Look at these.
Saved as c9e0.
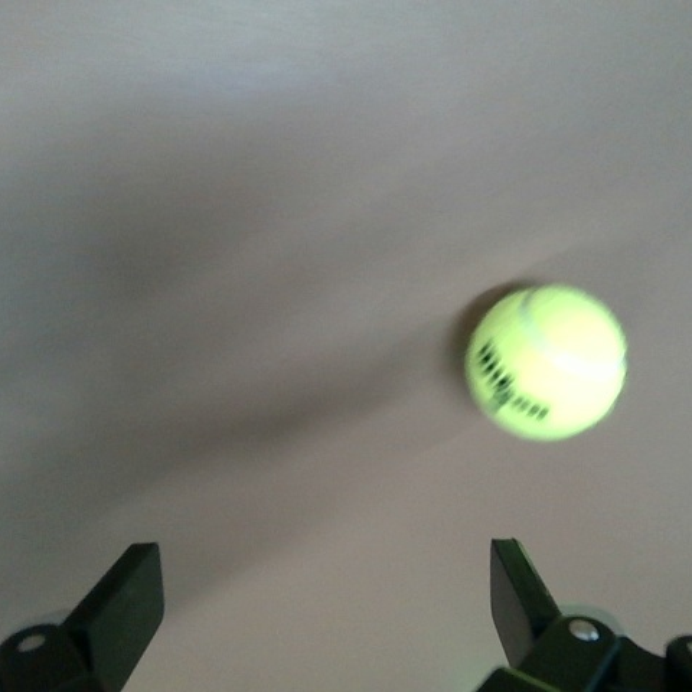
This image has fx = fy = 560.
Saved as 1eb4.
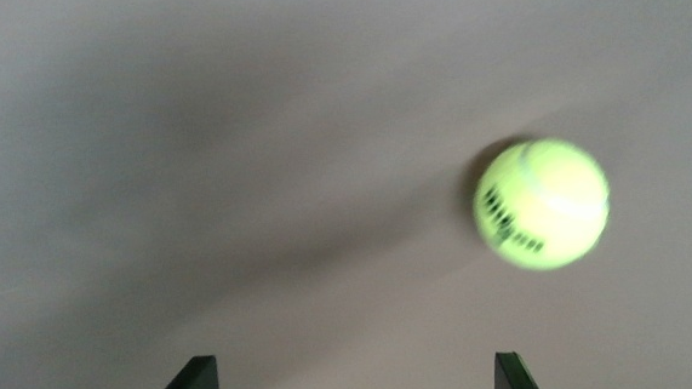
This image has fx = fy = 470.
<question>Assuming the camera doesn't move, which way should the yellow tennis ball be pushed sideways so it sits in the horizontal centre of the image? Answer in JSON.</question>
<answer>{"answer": "left"}</answer>
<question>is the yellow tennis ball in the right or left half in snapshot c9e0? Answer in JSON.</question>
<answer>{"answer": "right"}</answer>
